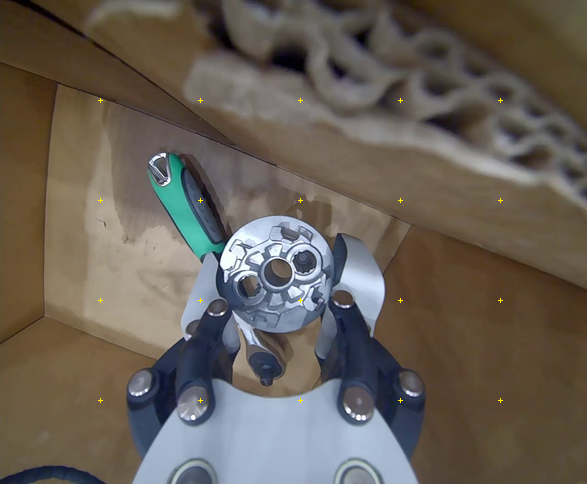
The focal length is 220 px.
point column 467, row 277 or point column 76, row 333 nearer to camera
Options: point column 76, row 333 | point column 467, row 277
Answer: point column 467, row 277
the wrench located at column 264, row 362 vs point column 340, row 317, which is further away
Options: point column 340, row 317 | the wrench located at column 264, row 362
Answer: the wrench located at column 264, row 362
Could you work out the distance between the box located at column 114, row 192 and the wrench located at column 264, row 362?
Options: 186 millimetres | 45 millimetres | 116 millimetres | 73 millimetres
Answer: 186 millimetres
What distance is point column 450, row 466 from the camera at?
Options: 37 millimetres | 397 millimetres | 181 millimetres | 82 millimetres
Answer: 82 millimetres
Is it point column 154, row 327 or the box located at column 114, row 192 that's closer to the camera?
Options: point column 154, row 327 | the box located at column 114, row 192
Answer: the box located at column 114, row 192
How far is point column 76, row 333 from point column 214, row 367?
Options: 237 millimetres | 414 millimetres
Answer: 237 millimetres
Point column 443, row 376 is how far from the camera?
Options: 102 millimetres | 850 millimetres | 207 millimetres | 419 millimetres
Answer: 102 millimetres
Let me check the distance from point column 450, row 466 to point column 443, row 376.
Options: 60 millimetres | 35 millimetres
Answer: 35 millimetres
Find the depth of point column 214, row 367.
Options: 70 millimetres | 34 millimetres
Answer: 70 millimetres
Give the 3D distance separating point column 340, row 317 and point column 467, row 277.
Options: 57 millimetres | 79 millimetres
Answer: 79 millimetres
